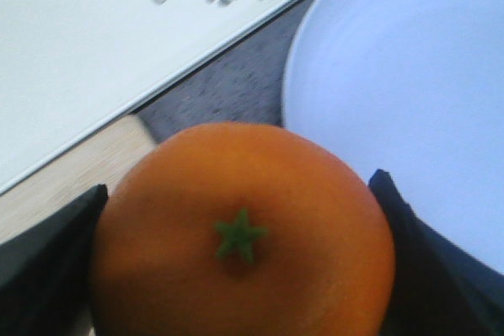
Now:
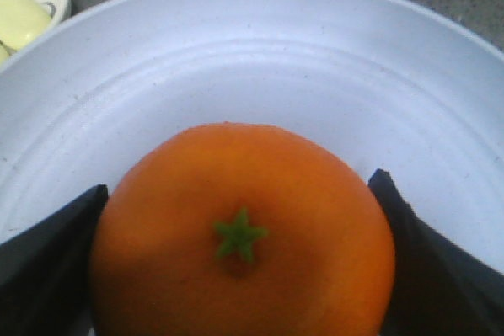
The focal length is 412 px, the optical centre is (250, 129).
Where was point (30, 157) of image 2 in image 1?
[346, 24]
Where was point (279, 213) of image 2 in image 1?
moved
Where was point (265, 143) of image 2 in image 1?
moved
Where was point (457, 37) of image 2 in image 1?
out of view
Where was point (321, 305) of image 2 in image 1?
moved
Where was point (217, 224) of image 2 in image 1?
moved
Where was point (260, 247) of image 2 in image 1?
moved
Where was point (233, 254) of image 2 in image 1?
moved
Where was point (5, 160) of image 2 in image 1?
[336, 21]
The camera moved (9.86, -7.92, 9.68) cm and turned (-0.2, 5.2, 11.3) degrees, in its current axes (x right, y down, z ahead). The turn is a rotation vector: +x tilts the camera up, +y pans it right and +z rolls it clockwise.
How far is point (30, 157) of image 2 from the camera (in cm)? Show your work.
In image 1: (346, 24)
Lens distortion: small
Corrected for the turn = (346, 24) rotated by (0.2, -5.2, -11.3) degrees = (285, 11)
Disparity in x = 285 - 30 = 255 px
Pixels from centre = 285 - 250 = 35 px
Depth = (focal length * move right - pixels from centre * move ahead) / disparity = (412 * 9.86 - 35 * 9.68) / 255 = (4062.32 - 338.8) / 255 = 3723.52 / 255 = 14.6 cm
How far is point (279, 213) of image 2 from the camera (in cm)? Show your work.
In image 1: it moved, so can't triangulate
Estimated depth: about 8.6 cm
